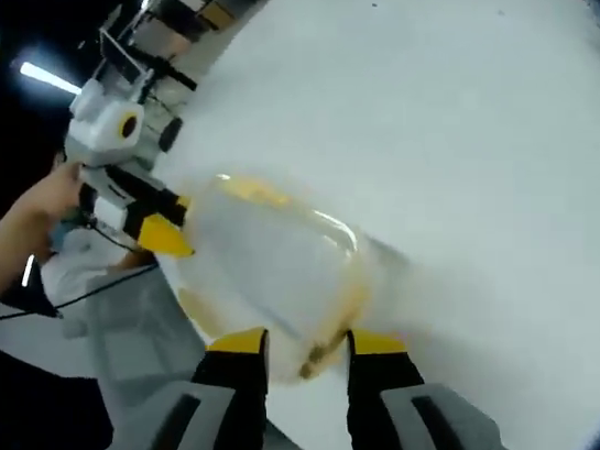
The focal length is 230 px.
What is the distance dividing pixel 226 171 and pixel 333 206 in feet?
0.615

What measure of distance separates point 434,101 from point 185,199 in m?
0.276

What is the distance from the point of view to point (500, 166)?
0.127 m

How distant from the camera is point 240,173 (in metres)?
0.298

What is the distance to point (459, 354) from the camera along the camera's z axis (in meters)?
0.117

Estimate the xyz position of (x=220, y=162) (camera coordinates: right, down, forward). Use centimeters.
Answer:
(-12.2, -9.6, 33.6)

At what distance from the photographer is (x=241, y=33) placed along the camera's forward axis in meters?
0.527

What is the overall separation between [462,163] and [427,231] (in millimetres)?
64

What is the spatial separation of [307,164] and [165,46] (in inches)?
227.60

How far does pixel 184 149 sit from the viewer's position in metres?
0.451

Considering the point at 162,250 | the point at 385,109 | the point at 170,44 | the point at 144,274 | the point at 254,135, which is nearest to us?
the point at 162,250

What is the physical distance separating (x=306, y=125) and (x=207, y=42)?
5222 mm

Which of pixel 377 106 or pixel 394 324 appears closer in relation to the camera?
pixel 394 324

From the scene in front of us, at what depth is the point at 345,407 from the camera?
5.99 inches

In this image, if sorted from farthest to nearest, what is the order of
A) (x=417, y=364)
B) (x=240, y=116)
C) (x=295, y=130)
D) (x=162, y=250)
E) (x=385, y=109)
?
(x=240, y=116) > (x=295, y=130) > (x=385, y=109) > (x=162, y=250) > (x=417, y=364)

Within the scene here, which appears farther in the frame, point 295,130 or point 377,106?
point 295,130

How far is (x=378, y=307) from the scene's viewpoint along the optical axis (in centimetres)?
16.3

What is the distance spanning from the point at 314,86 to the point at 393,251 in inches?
8.98

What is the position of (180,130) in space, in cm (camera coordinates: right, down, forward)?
(-31.2, -24.3, 51.0)

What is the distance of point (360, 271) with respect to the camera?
178mm

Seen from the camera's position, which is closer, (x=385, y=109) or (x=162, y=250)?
(x=162, y=250)

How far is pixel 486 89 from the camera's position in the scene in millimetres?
138

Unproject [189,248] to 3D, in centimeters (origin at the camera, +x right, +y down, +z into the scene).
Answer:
(-9.2, 2.0, 17.9)
